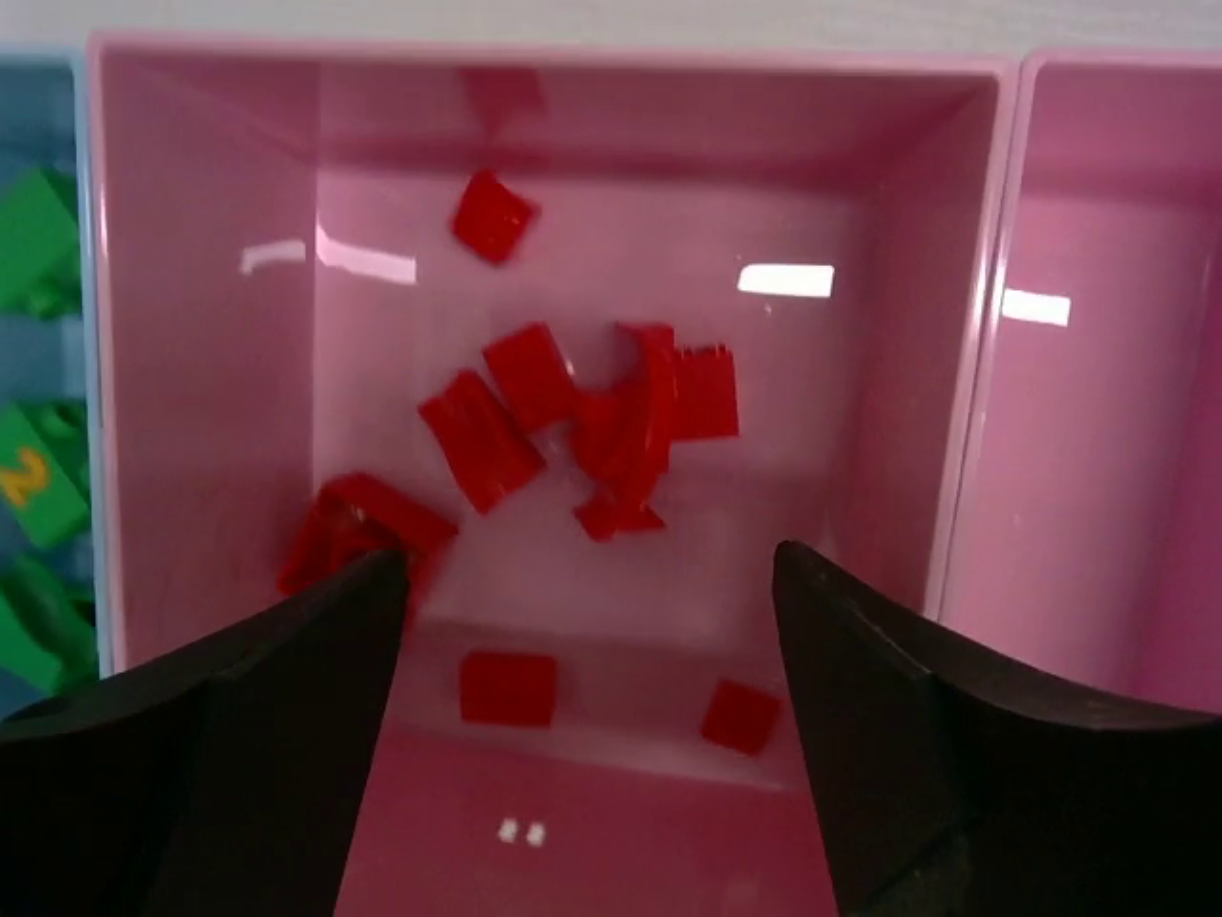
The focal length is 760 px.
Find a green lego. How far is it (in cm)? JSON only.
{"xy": [41, 230], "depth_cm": 17.0}
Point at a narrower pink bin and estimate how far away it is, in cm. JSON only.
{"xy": [291, 295], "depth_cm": 18.7}
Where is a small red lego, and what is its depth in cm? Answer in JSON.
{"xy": [489, 220], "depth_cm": 18.6}
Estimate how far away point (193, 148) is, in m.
0.147
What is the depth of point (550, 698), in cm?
20.3
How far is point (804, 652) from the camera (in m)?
0.124
